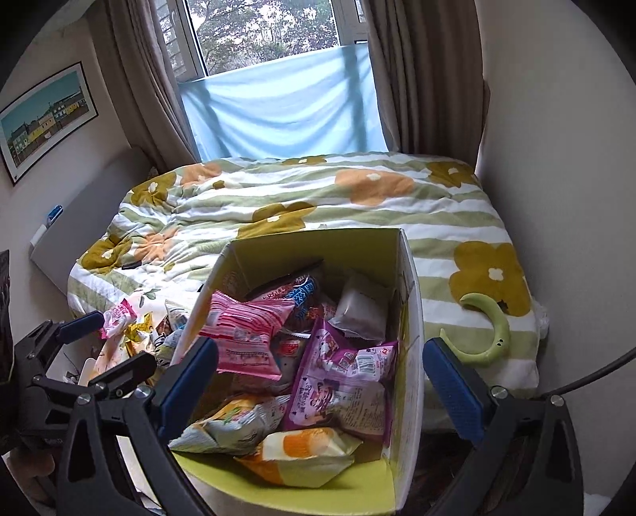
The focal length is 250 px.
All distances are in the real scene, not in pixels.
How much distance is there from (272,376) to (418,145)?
52.51 inches

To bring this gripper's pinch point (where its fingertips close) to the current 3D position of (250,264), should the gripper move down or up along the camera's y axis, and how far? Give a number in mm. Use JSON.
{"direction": "up", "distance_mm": 45}

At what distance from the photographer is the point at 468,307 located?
1.745ft

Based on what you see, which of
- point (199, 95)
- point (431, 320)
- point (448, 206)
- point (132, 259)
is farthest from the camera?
point (199, 95)

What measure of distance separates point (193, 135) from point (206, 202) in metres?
0.814

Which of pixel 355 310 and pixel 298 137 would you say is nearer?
pixel 355 310

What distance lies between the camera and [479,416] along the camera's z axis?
0.197 feet

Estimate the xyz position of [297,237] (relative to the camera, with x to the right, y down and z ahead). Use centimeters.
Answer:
(-2.8, -4.6, 34.4)

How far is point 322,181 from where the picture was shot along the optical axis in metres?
0.962

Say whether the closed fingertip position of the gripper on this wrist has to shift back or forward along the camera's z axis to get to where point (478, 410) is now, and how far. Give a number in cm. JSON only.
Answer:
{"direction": "back", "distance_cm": 6.8}

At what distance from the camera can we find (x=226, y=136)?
1.394 m

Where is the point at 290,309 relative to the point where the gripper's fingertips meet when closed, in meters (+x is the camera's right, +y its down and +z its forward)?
(-0.034, 0.012, 0.173)

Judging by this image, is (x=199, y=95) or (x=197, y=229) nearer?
(x=197, y=229)

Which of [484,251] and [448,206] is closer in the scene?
[484,251]

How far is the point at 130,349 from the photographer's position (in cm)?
33.1

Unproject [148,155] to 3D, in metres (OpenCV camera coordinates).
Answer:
(-1.204, -0.820, 1.300)

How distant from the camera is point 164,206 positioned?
1119 mm

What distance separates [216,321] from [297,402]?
0.435ft

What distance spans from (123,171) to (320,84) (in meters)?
1.361

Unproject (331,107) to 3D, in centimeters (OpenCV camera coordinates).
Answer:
(8.3, -94.7, 119.7)

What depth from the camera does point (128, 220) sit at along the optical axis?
984mm

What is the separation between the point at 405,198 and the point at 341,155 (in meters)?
0.515

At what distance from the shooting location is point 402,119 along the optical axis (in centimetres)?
101.2

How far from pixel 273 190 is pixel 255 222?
0.662 ft

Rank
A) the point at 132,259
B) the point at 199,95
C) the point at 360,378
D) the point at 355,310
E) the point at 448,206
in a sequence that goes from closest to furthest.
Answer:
1. the point at 360,378
2. the point at 355,310
3. the point at 448,206
4. the point at 132,259
5. the point at 199,95

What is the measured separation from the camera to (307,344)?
293 millimetres

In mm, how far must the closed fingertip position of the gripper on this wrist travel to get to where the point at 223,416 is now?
153
